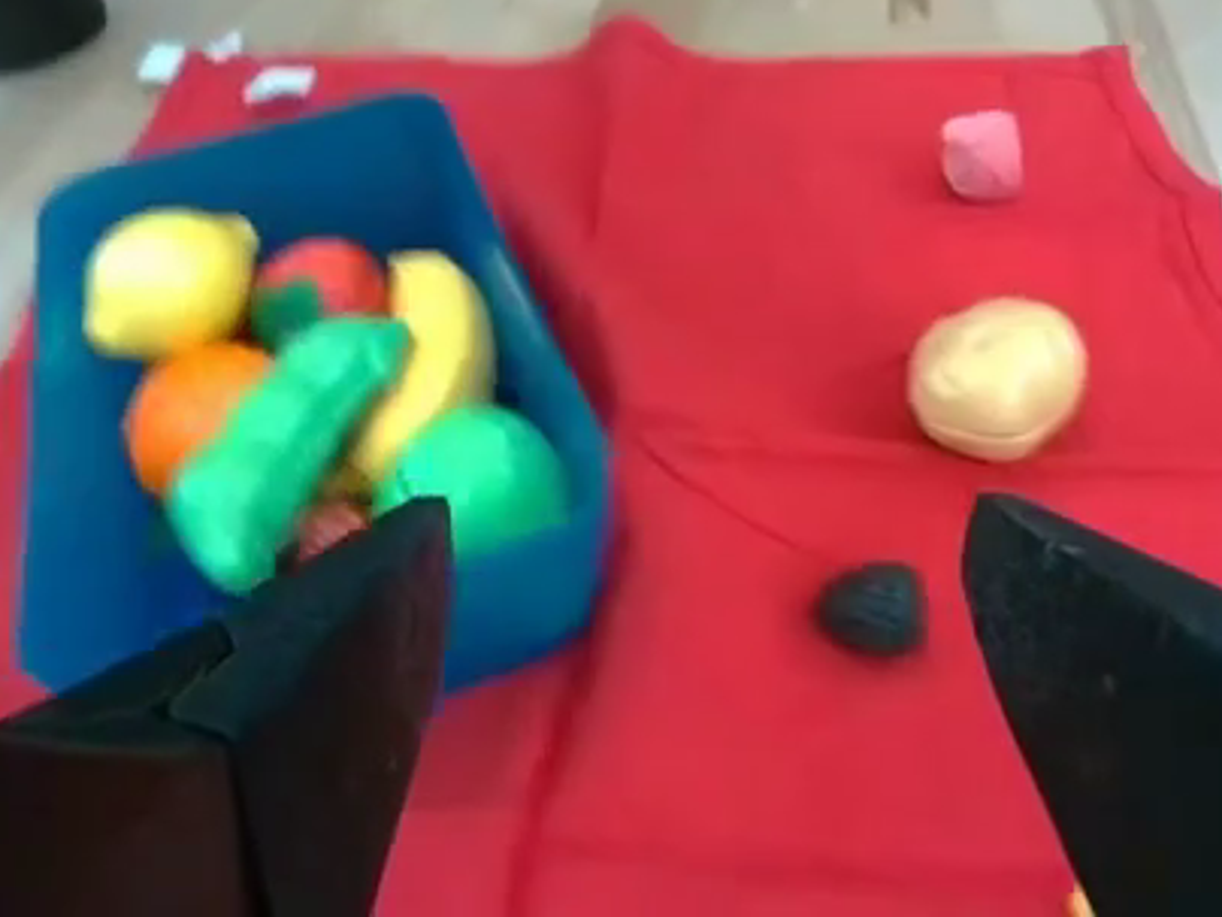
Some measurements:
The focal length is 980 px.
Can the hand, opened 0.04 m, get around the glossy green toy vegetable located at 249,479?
yes

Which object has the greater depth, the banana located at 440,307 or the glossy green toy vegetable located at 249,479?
Between the banana located at 440,307 and the glossy green toy vegetable located at 249,479, the greater distance from the camera belongs to the banana.

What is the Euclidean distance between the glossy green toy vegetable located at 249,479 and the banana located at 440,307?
The estimated distance from the banana located at 440,307 to the glossy green toy vegetable located at 249,479 is 0.09 m.

